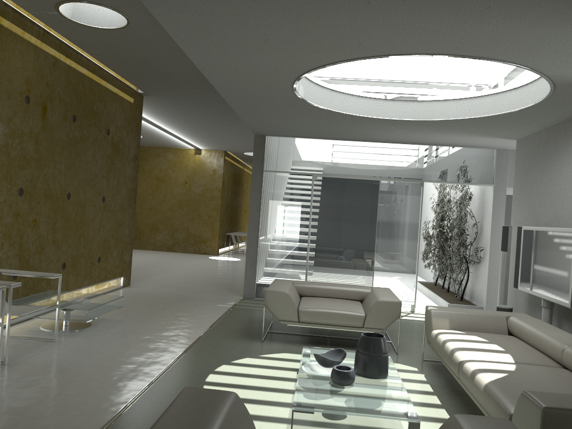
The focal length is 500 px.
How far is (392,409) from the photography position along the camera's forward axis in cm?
318

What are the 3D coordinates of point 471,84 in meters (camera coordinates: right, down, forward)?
(2.03, -1.43, 5.44)

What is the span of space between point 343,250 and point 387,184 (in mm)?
1285

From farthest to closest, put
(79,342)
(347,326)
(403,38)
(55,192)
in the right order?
(55,192), (347,326), (79,342), (403,38)

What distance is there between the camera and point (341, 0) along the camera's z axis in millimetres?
2962

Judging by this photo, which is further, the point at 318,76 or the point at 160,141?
the point at 160,141

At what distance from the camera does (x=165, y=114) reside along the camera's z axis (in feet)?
33.3

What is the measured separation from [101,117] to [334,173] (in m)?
3.65

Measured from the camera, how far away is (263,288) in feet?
26.8

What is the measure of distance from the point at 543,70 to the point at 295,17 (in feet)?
6.95

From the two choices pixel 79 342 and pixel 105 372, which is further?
pixel 79 342

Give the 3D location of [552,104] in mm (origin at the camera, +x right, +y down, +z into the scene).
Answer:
(2686, -1107, 4998)

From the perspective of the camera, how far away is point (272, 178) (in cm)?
818

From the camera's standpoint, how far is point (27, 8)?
5.00 metres

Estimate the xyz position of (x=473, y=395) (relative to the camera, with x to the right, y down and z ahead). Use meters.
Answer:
(1.26, 1.22, 3.34)

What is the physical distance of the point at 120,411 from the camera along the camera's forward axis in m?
3.33

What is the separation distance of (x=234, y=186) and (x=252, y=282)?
977 centimetres

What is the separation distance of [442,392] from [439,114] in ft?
11.0

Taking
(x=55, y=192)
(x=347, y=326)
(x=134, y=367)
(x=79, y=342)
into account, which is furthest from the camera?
(x=55, y=192)

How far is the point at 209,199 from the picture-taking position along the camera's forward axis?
15521mm

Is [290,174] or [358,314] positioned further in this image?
[290,174]

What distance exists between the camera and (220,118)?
1016 cm

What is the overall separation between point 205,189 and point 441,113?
10.5 m
